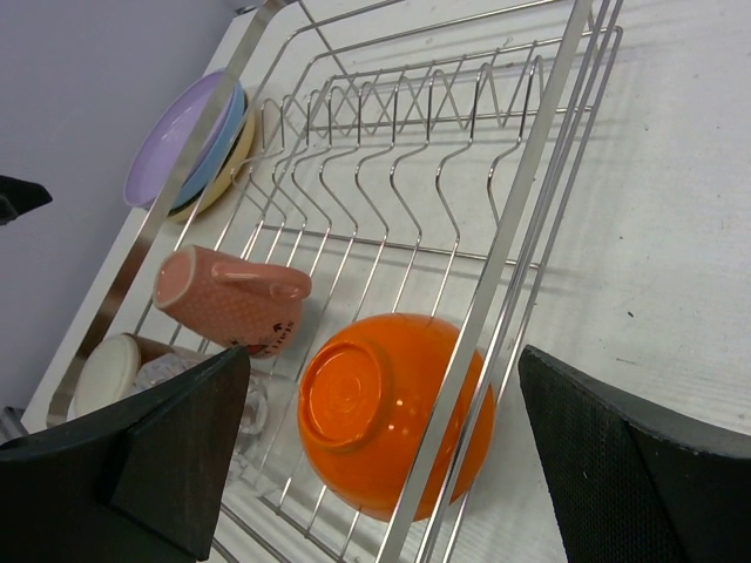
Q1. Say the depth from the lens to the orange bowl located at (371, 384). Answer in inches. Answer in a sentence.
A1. The orange bowl located at (371, 384) is at a depth of 8.6 in.

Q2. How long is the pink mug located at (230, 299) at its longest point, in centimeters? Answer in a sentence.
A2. The estimated length of the pink mug located at (230, 299) is 10.1 cm.

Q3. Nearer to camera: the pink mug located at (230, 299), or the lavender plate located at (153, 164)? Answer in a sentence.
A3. Looking at the pink mug located at (230, 299) and the lavender plate located at (153, 164), the camera sits closer to the pink mug.

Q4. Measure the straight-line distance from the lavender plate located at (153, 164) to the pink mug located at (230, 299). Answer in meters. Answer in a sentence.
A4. Measured point to point, the lavender plate located at (153, 164) and the pink mug located at (230, 299) are 0.413 m apart.

